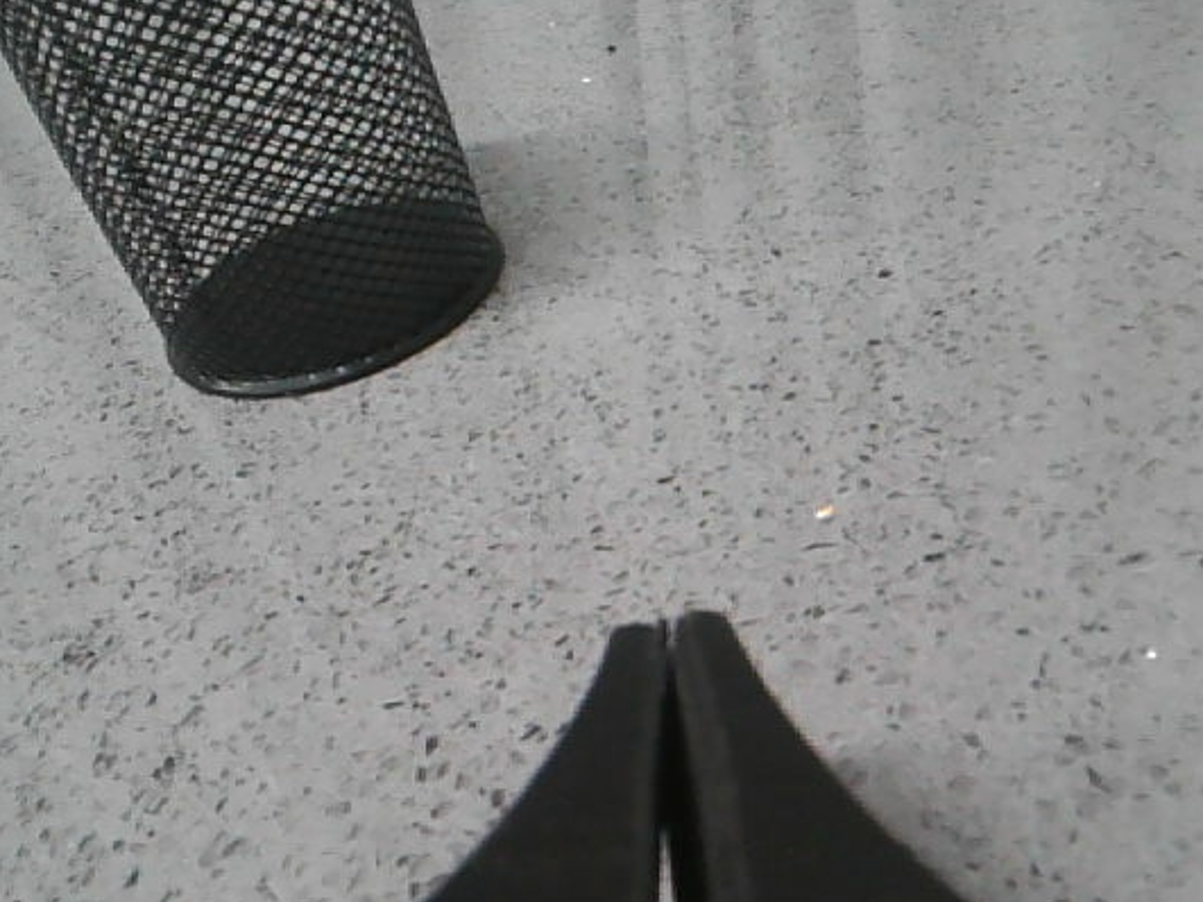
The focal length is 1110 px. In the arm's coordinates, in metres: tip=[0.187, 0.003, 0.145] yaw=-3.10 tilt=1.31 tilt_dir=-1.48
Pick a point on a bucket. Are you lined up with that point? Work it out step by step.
Bucket: pixel (250, 139)
Where the gripper would land if lowered straight down: (744, 881)
Gap right in the picture ≈ -0.077 m
Gap up in the picture ≈ 0.134 m
Picture right, in the arm's axes = (cos(yaw), sin(yaw)) = (cos(-3.10), sin(-3.10)) = (-0.999, -0.042)
Picture up, in the arm's axes = (-sin(yaw), cos(yaw)) = (0.042, -0.999)
Move = gap right × picture right + gap up × picture up = -0.077 × (-0.999, -0.042) + 0.134 × (0.042, -0.999) = (0.083, -0.131) m
Target = tip + move = (0.187, 0.003) + (0.083, -0.131) = (0.270, -0.128) m
Length of the move = √(0.083² + (-0.131)²) = 0.155 m
Lined up (within 0.02 m)? 0.155 ≥ 0.02, so no
